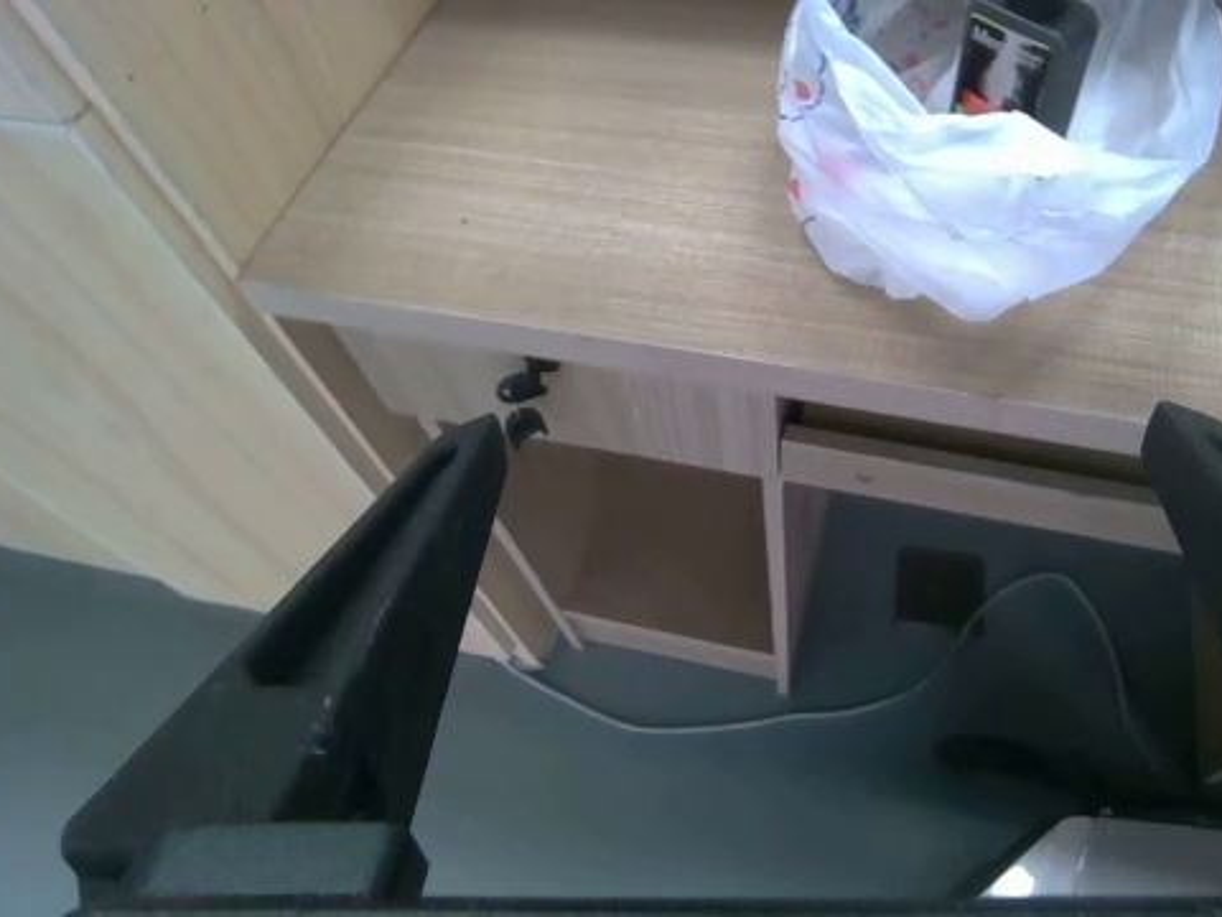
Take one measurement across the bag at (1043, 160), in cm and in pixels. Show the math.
Physical size ≈ 20.8 cm
Edges: (790, 160), (1205, 160)
Apparent size = 1205 - 790 = 415 px
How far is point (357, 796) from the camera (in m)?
0.083
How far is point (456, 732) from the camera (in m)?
1.080
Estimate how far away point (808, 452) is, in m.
0.534
